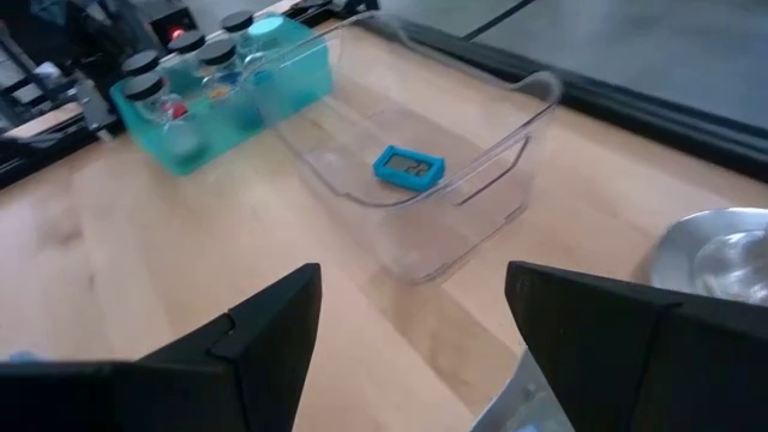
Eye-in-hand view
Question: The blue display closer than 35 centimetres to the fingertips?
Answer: yes

